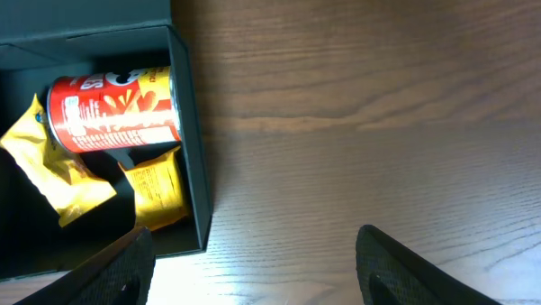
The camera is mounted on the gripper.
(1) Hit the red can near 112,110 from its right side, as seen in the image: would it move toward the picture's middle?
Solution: No.
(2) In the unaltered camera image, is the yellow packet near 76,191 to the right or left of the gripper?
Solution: Left.
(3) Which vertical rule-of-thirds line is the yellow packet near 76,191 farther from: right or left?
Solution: Right.
